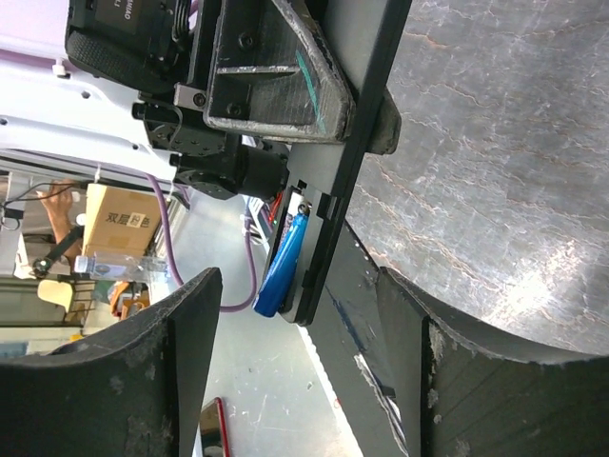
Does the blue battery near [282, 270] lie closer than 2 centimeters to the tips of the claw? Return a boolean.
true
